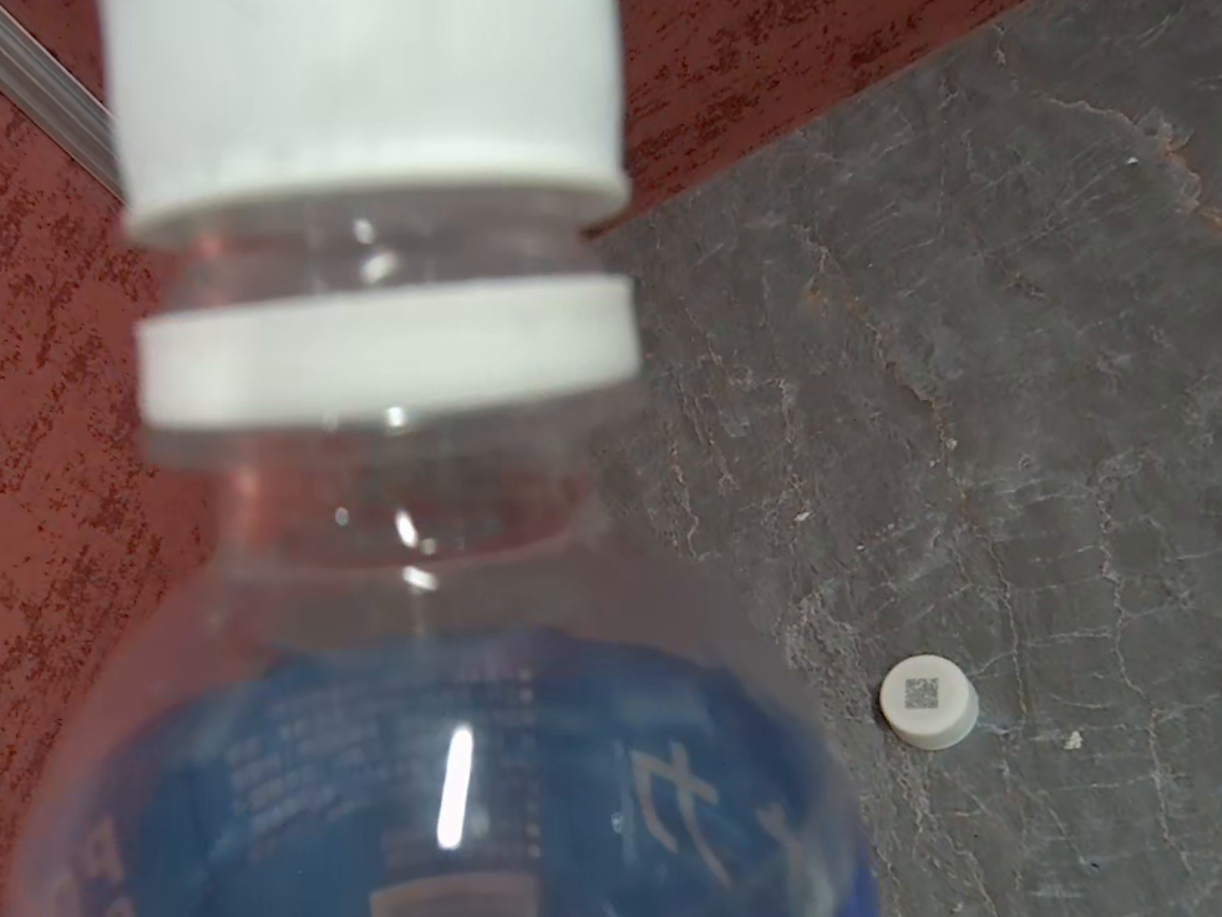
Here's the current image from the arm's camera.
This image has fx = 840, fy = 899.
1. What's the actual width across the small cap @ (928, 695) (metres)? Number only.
0.031
